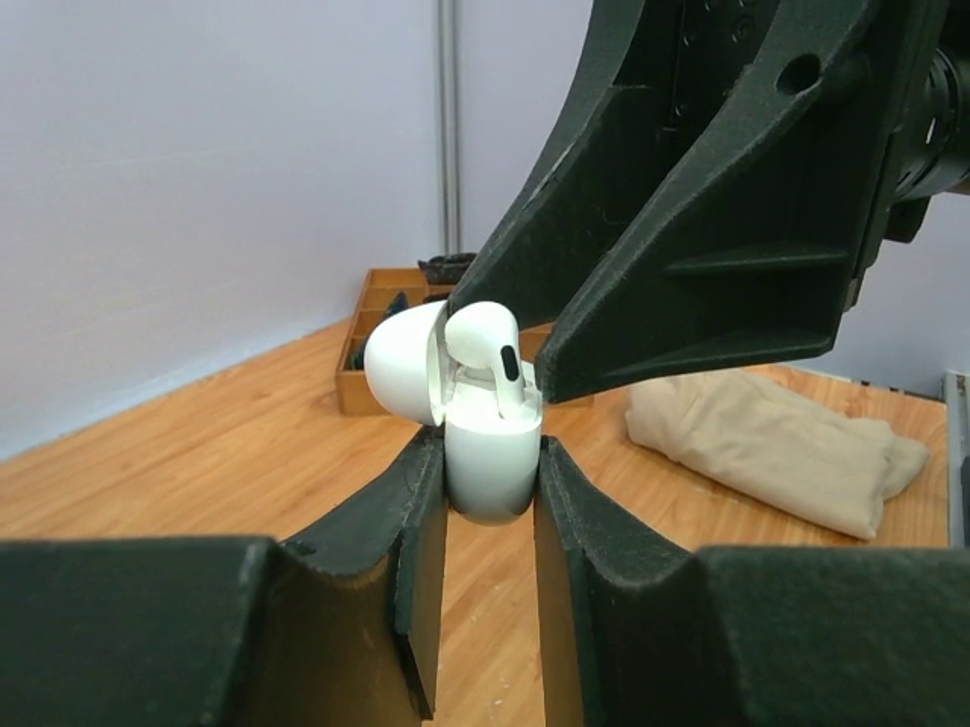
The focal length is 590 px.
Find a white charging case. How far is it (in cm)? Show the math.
Pixel: (416, 379)
Endpoints: (403, 311), (532, 493)
Apparent size = √((532 − 403)² + (493 − 311)²) = 223 px
True size ≈ 4.7 cm
Depth = focal length × true size / apparent size = 590 × 4.7 / 223 = 12.4 cm
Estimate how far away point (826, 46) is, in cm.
11.0
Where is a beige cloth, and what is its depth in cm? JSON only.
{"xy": [826, 468], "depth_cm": 47.7}
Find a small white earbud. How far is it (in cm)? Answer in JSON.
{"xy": [482, 329], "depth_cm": 12.2}
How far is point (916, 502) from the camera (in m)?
0.480
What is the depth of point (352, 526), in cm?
8.4
